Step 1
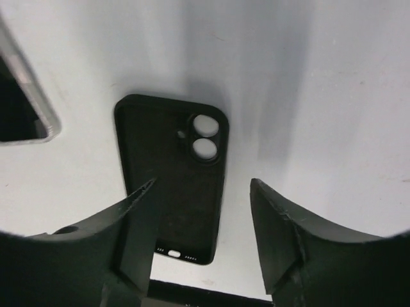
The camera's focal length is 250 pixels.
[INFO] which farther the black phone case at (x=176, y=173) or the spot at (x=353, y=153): the black phone case at (x=176, y=173)
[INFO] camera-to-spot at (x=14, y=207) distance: 11.0 inches
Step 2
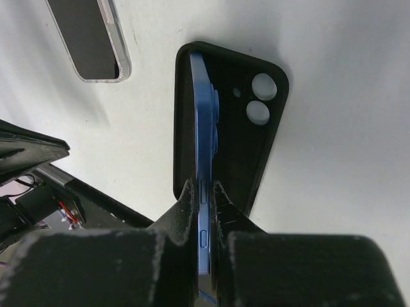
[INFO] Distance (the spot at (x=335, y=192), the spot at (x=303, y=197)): 0.9 inches
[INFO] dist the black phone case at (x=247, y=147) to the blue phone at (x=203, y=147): 2.5 inches
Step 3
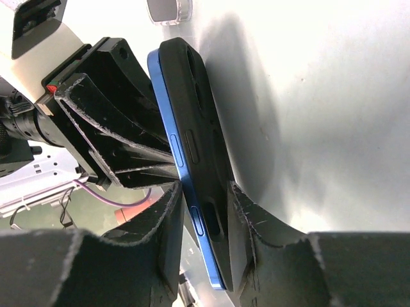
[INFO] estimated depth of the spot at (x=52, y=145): 8.4 inches
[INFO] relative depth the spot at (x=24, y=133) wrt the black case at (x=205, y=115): 2.3 inches
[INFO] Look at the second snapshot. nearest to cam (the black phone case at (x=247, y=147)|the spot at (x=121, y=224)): the black phone case at (x=247, y=147)
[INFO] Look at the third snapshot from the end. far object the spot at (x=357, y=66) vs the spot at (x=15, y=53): the spot at (x=15, y=53)
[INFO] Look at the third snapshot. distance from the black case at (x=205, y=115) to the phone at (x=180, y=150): 1.1 inches
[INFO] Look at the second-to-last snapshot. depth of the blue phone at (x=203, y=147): 4.5 inches
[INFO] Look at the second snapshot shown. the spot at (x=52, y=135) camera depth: 15.5 inches
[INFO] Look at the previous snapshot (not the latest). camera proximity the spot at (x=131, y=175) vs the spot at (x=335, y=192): the spot at (x=335, y=192)
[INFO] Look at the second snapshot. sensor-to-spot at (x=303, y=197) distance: 6.7 inches
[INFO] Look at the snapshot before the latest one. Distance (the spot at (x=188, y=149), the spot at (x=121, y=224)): 10.1 inches
